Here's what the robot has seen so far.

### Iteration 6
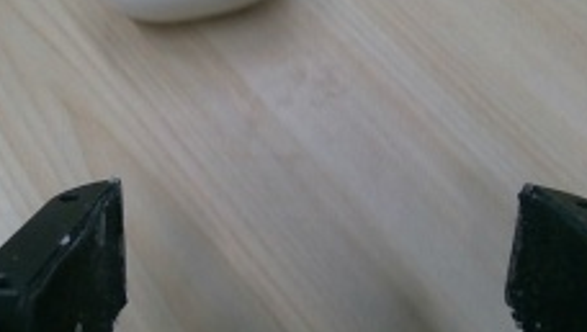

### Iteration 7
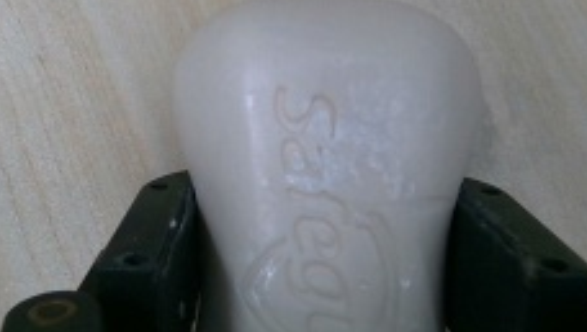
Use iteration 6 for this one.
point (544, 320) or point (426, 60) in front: point (544, 320)

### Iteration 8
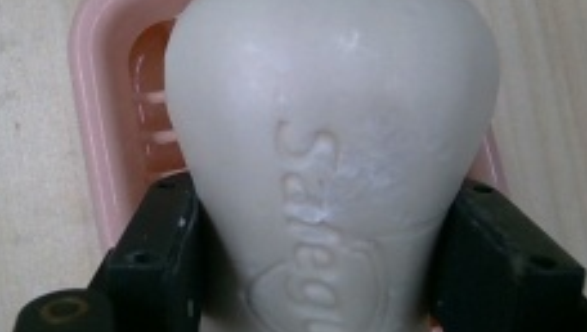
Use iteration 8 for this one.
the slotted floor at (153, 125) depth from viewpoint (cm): 12.9

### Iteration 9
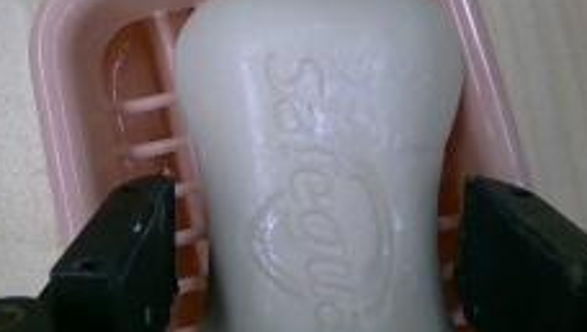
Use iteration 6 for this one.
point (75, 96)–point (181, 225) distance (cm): 4.4
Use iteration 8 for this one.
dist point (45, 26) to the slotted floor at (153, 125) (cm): 4.8
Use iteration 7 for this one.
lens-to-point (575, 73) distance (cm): 11.7
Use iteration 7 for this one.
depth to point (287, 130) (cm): 7.3
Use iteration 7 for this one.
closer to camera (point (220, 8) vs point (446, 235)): point (446, 235)
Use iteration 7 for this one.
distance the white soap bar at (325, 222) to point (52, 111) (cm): 6.7
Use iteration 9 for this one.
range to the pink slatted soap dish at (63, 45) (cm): 10.4
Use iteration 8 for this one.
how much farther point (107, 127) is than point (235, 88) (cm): 4.1
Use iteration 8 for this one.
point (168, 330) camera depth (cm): 6.9
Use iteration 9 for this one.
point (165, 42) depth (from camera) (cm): 11.7
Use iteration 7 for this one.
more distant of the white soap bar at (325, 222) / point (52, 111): point (52, 111)
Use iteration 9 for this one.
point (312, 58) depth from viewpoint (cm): 8.8
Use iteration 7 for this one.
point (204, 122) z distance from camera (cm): 7.7
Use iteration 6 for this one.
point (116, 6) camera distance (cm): 13.6
